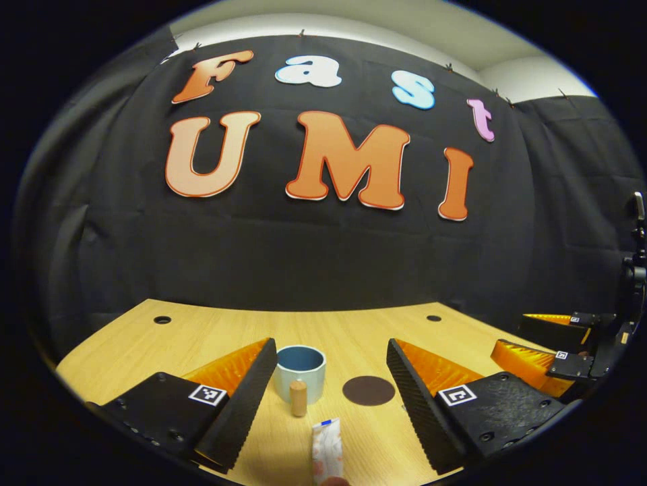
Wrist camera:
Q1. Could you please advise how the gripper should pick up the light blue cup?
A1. Grip it gently by its sides and keep it upright so it doesn't tip over.

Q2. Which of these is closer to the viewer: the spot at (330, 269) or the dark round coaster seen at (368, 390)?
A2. The dark round coaster seen at (368, 390) is closer to the camera.

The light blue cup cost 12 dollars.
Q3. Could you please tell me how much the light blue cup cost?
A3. 12 dollars

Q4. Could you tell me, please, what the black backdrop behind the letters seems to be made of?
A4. It seems to be made of fabric, as it hangs with visible creases.

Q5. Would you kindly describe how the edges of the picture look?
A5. The edges are dark and strongly curved, as in a fisheye view.

